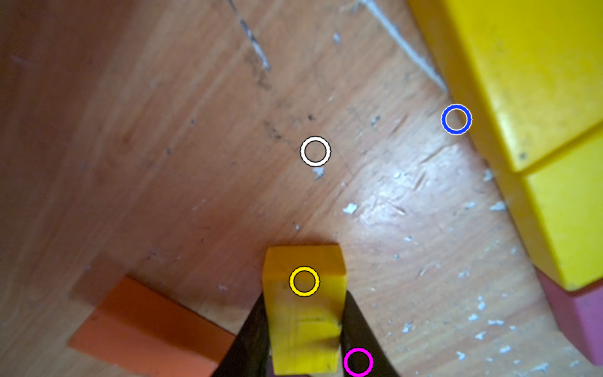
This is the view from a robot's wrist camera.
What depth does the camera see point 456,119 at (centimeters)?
6.4 centimeters
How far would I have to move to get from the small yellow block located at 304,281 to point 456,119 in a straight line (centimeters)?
6.7 centimeters
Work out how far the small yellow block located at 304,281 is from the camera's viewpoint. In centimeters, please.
7.1 centimeters
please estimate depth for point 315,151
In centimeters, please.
6.6 centimeters
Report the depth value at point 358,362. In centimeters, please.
6.2 centimeters
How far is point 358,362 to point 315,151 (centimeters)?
6.0 centimeters
